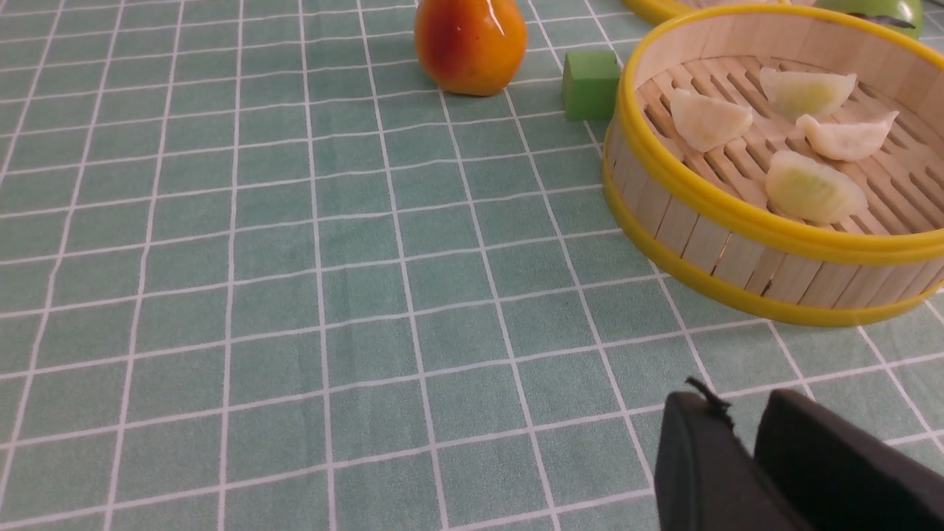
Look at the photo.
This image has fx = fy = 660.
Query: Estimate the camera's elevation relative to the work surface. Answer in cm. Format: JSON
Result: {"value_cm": 29.7}
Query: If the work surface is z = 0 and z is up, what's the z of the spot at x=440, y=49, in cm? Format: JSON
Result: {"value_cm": 4.1}
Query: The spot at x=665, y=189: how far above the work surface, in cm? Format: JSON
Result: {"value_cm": 5.0}
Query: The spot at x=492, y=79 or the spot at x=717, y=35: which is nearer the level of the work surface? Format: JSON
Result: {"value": "spot at x=492, y=79"}
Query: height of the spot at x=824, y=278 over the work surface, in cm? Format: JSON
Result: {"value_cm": 3.6}
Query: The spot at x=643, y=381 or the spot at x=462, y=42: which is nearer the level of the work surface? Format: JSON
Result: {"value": "spot at x=643, y=381"}
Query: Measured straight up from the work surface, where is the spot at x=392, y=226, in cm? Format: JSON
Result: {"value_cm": 0.0}
